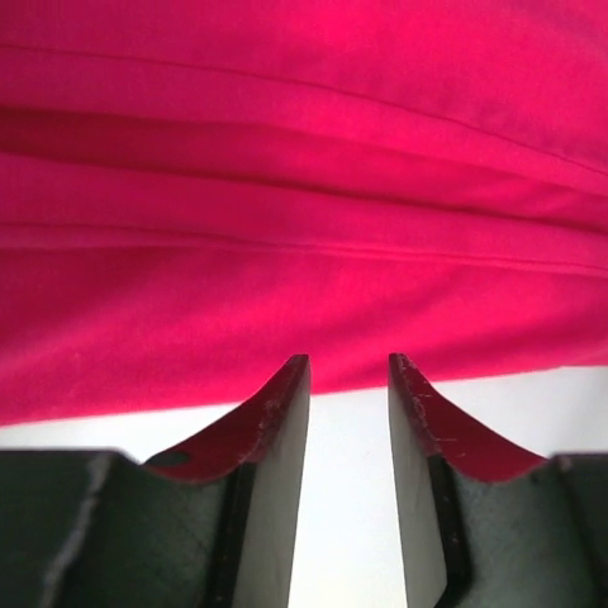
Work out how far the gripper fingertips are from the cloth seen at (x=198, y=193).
Around 6.7 cm, I'd say.
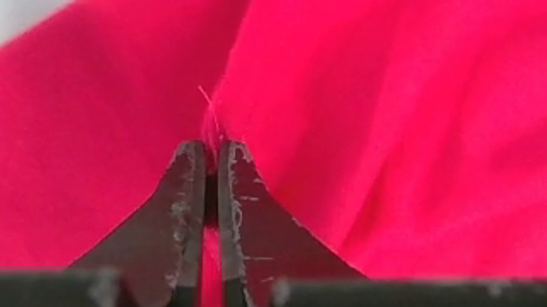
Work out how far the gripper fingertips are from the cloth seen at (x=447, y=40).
Around 7.0 cm, I'd say.
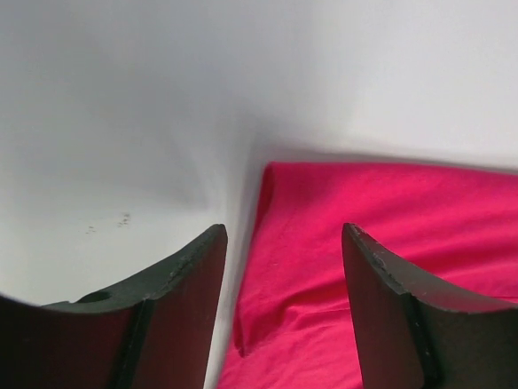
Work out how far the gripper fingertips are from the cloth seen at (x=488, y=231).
Around 15.4 cm, I'd say.
